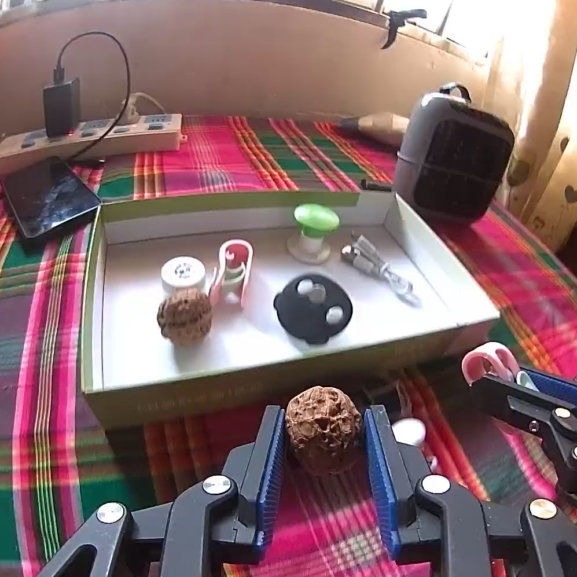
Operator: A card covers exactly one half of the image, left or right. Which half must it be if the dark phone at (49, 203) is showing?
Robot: right
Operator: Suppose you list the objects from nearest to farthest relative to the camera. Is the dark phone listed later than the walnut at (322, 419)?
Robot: yes
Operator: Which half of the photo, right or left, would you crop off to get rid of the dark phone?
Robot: left
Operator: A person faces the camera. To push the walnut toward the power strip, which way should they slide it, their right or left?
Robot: right
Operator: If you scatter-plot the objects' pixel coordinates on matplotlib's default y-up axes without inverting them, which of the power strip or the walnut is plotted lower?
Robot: the power strip
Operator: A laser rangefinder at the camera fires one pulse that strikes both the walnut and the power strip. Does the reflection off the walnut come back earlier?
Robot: yes
